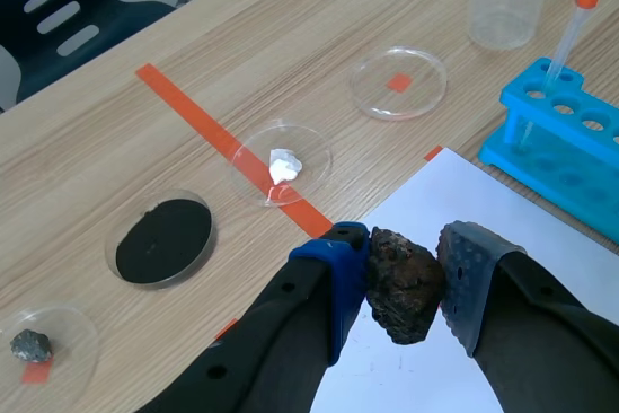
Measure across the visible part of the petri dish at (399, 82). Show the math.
Actual size ≈ 9.1 cm
Opposite edges: (351, 83), (445, 83)
Size in the image = 445 - 351 = 94 px
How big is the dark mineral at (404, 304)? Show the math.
Actual size ≈ 3.4 cm
Opposite edges: (402, 344), (409, 240)
Size in the image = √((409 - 402)² + (344 - 240)²) = 104 px
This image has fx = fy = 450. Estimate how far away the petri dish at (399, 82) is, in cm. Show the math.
Depth = focal length × actual size / size in the image = 450 × 9.1 / 94 = 43.6 cm
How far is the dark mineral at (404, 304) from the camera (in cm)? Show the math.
Depth = focal length × actual size / size in the image = 450 × 3.4 / 104 = 14.7 cm
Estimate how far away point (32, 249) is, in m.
0.371
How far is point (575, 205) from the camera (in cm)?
32.3
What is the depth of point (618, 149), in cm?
27.1
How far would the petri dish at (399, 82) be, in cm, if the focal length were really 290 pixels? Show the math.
Depth = focal length × actual size / size in the image = 290 × 9.1 / 94 = 28.1 cm
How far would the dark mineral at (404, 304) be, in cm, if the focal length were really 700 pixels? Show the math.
Depth = focal length × actual size / size in the image = 700 × 3.4 / 104 = 22.9 cm
